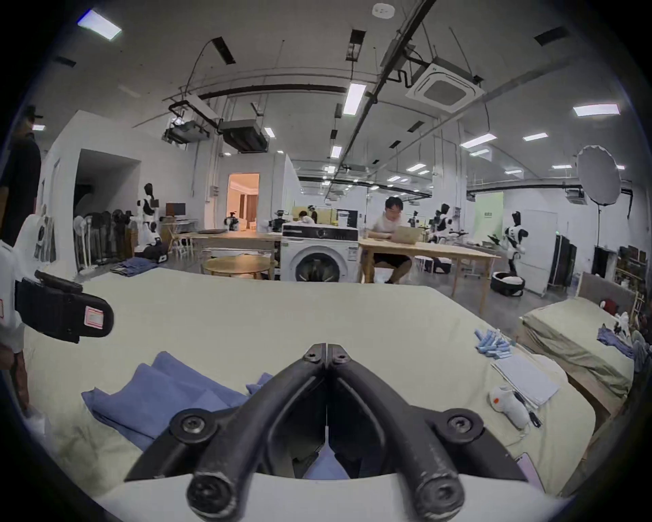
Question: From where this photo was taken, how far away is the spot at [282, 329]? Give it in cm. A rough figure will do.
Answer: 53

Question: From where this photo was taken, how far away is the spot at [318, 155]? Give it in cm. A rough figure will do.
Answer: 800

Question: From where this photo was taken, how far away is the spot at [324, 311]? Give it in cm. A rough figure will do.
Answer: 67

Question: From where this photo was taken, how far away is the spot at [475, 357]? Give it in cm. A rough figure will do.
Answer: 39

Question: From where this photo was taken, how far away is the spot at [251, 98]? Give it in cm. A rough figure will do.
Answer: 464

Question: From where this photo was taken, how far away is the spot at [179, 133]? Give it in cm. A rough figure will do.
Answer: 354

